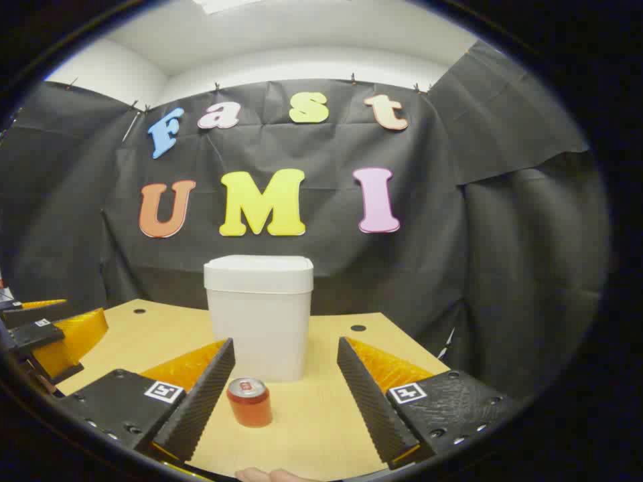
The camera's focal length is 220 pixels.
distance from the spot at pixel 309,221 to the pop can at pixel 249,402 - 70.9 cm
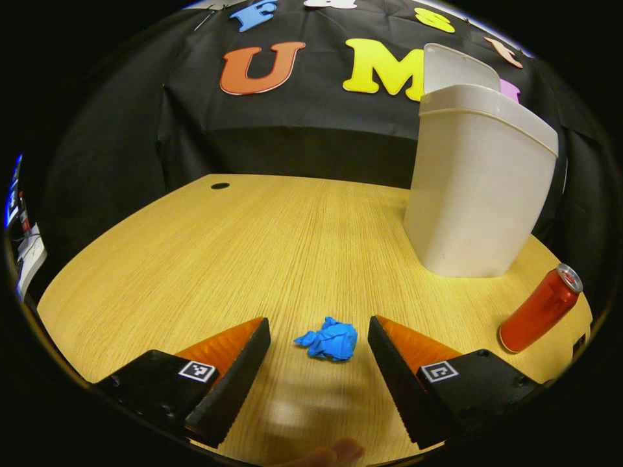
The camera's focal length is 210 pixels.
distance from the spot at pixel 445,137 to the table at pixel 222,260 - 30.9 cm
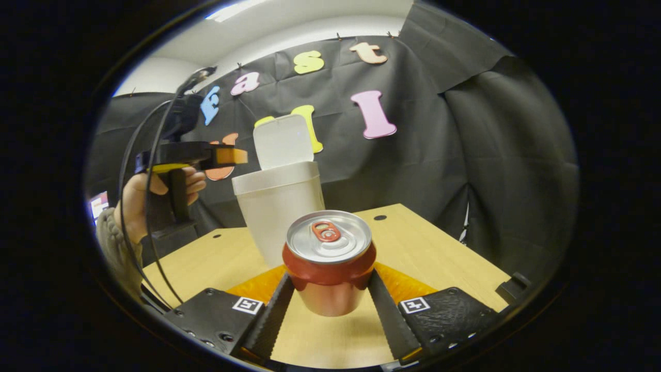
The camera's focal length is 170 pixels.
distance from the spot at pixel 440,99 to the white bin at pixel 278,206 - 95.2 cm
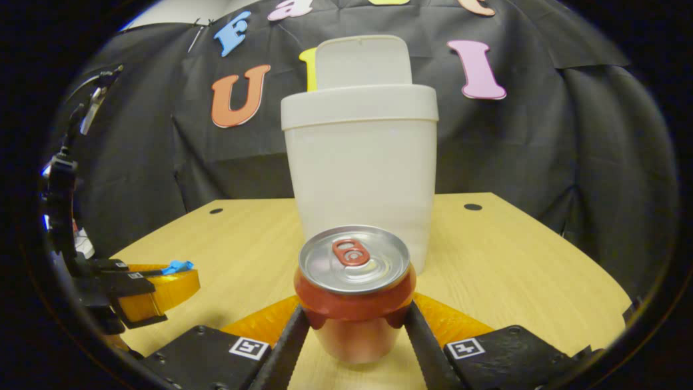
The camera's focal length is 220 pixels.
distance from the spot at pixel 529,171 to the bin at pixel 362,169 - 72.3 cm
